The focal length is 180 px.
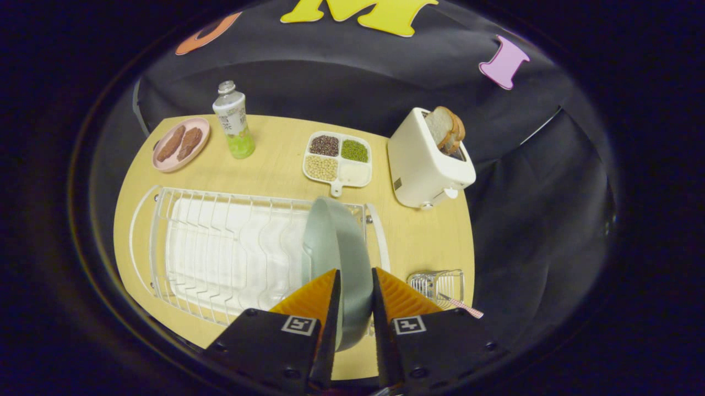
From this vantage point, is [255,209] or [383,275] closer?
[383,275]

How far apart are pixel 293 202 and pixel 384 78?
0.46 meters

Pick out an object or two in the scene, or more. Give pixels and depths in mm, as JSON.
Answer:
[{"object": "bench", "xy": [275, 165], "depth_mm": 383}, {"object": "bottle", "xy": [233, 121], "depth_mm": 246}, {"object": "toaster", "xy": [427, 168], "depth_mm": 306}]

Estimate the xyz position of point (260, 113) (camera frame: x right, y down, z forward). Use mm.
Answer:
(-336, -354, 469)

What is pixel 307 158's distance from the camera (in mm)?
411

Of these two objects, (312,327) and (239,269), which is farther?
(239,269)

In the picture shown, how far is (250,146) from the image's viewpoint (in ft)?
1.15

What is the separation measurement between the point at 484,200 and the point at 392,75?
795 millimetres

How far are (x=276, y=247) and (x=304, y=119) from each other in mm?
483

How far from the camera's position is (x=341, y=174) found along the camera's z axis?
16.47 inches

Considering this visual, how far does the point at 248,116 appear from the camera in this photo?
430 millimetres

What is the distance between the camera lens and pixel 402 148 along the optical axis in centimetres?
40.5

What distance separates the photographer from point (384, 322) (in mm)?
75

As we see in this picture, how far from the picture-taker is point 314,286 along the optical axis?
0.374 ft

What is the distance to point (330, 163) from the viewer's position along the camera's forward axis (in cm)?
42.3

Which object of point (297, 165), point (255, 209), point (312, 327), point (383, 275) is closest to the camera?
point (312, 327)

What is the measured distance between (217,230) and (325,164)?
0.997 ft

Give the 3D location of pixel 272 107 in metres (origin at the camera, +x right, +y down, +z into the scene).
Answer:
(-0.281, -0.362, 0.455)
